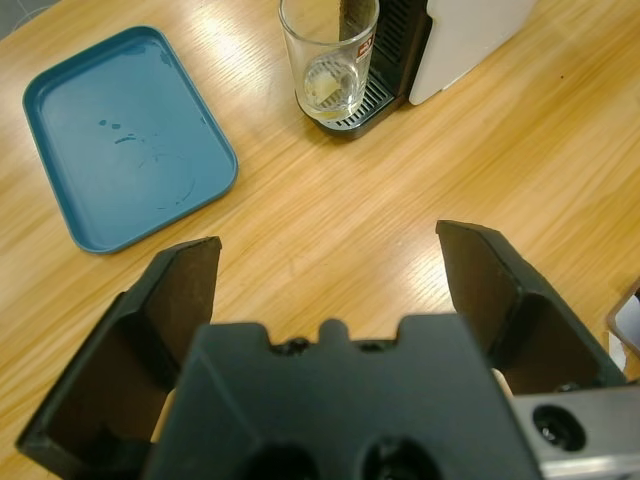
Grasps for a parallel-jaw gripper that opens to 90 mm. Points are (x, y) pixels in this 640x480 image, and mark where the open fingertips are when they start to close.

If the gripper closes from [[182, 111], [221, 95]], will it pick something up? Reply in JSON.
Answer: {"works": true}

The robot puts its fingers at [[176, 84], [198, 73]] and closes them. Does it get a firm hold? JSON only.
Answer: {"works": true}

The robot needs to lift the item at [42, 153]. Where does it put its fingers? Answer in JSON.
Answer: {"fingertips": [[186, 102], [210, 90]]}

